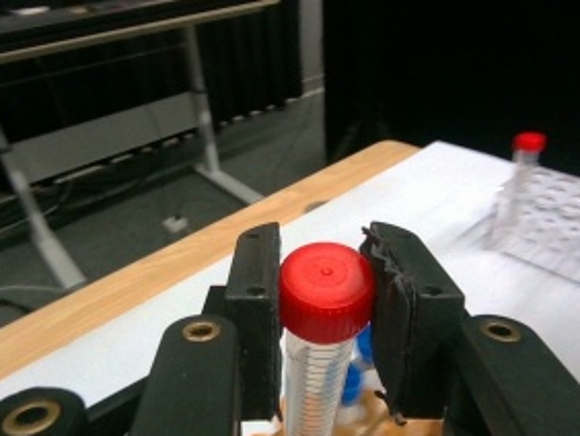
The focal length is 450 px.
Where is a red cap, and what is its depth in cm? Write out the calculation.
Pixel: (325, 276)
Edge pixels: (327, 243), (327, 342)
Size in pixels = 342 - 243 = 99 px
Real size ~ 2.2 cm
Depth = focal length * real size / size in pixels = 450 * 2.2 / 99 = 10.0 cm
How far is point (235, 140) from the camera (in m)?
2.36
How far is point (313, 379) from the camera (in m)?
0.11
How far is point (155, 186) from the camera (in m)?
2.00
